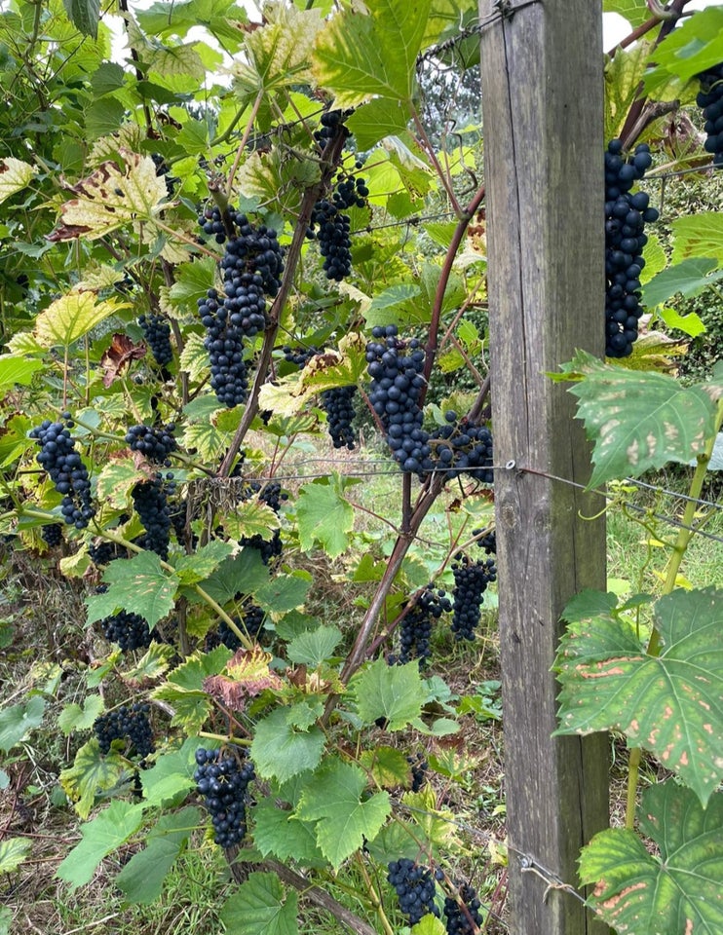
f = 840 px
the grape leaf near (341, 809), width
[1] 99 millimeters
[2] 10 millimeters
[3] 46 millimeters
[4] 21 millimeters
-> [1] 99 millimeters
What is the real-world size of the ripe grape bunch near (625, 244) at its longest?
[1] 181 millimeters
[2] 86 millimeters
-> [1] 181 millimeters
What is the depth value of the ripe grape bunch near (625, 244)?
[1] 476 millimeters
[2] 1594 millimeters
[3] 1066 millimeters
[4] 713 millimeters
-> [4] 713 millimeters
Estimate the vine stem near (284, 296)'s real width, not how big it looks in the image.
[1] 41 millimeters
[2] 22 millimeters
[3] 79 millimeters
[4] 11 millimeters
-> [4] 11 millimeters
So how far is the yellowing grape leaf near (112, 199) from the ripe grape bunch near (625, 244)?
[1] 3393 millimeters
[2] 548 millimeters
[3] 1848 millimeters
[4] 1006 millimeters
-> [2] 548 millimeters
